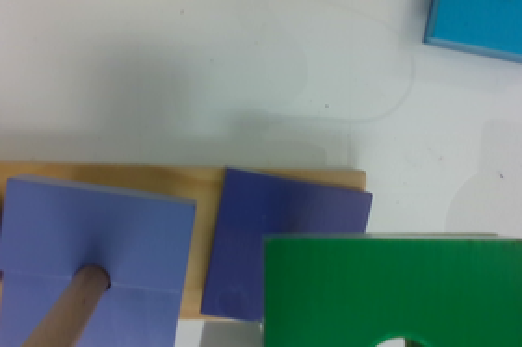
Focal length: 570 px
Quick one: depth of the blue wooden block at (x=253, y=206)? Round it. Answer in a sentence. In camera coordinates, the blue wooden block at (x=253, y=206) has a depth of 29 centimetres.
